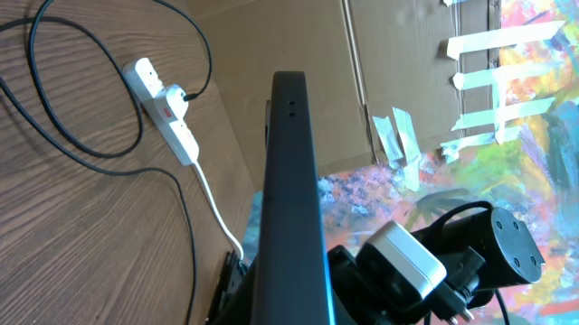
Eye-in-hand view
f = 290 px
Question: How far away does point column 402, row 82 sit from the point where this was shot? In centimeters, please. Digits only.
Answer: 92.5

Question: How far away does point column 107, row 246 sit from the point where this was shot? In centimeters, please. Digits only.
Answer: 34.3

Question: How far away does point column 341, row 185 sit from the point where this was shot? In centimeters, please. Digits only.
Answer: 108.1

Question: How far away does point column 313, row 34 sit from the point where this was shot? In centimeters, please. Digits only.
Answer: 87.0

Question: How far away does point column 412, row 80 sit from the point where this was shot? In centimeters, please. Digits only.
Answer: 92.3

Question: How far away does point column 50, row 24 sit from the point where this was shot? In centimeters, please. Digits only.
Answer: 34.2

